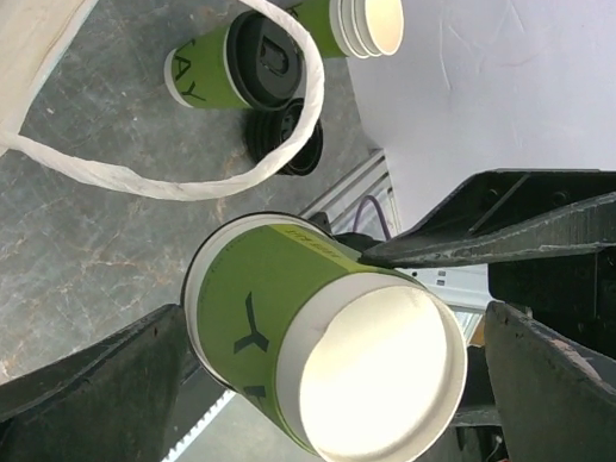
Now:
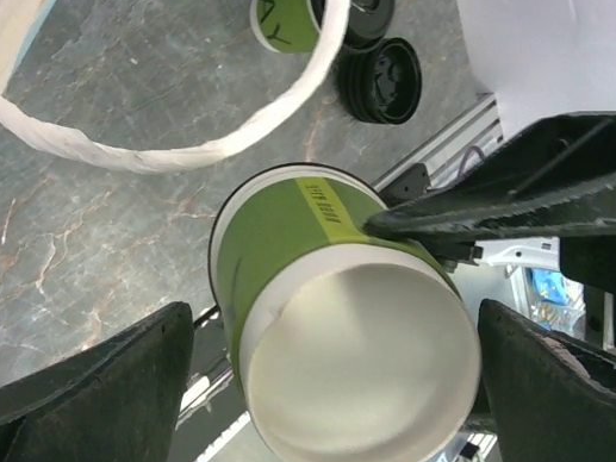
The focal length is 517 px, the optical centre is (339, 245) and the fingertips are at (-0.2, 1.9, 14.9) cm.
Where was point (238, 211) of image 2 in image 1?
[221, 254]
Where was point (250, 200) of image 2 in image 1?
[232, 245]
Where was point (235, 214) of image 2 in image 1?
[216, 257]
